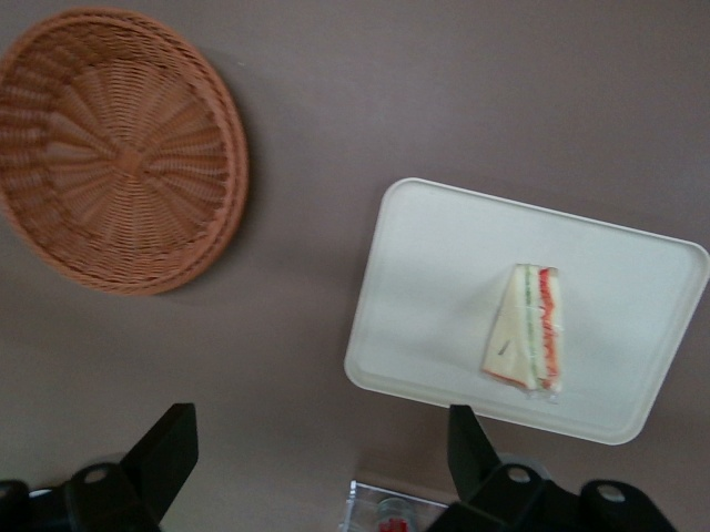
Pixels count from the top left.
Width-wise, the sandwich comes in at 3.0 inches.
Measured end to end, the sandwich is approximately 5.6 inches.
Measured in 3D, the distance from the sandwich near (x=528, y=326) to the reddish-brown wicker basket near (x=117, y=151) is 20.1 inches.
